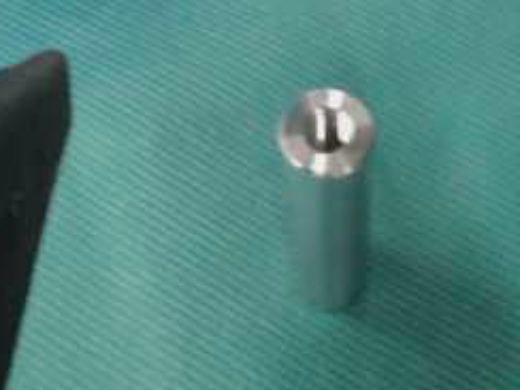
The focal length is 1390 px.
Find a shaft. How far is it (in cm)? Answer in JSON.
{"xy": [329, 195], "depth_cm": 17.0}
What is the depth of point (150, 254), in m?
0.21
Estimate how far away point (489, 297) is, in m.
0.21
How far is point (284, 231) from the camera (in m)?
0.21
